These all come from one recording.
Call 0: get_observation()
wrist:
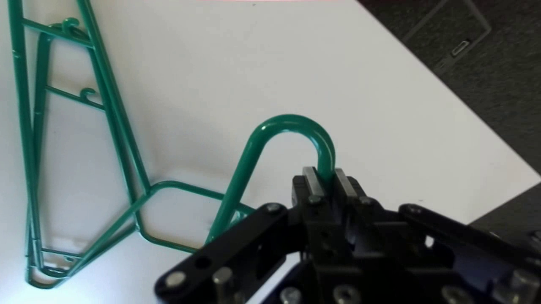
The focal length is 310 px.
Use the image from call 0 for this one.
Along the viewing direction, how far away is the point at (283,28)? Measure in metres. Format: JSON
{"estimate_m": 0.240}

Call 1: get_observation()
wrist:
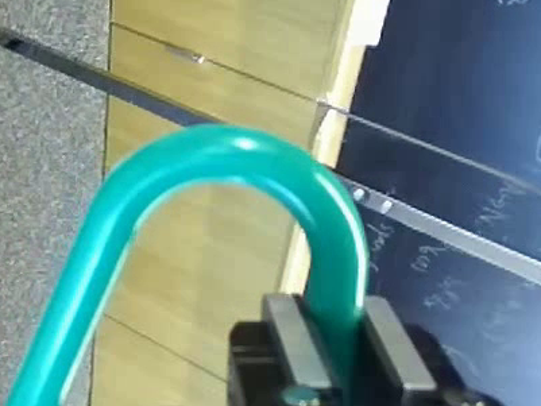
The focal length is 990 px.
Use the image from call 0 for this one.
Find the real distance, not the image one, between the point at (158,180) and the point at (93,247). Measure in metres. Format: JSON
{"estimate_m": 0.143}

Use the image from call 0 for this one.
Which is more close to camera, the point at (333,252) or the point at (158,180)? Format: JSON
{"estimate": "point at (333,252)"}

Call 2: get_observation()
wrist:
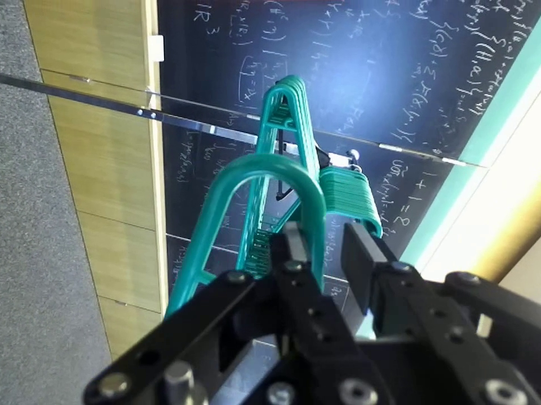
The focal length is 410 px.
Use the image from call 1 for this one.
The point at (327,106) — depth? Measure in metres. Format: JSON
{"estimate_m": 2.726}

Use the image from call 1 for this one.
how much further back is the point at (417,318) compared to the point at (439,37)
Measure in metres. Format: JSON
{"estimate_m": 0.601}

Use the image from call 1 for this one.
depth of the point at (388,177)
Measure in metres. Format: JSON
{"estimate_m": 2.773}

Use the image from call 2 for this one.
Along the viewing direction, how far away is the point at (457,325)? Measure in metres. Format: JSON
{"estimate_m": 0.098}

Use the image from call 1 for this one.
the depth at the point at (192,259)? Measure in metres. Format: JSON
{"estimate_m": 3.500}

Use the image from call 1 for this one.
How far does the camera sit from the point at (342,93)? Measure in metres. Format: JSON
{"estimate_m": 2.698}

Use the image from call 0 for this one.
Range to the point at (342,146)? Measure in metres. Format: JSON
{"estimate_m": 0.311}

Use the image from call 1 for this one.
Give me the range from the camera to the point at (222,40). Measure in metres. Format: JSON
{"estimate_m": 2.807}

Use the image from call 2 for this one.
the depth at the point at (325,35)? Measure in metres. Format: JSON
{"estimate_m": 2.025}

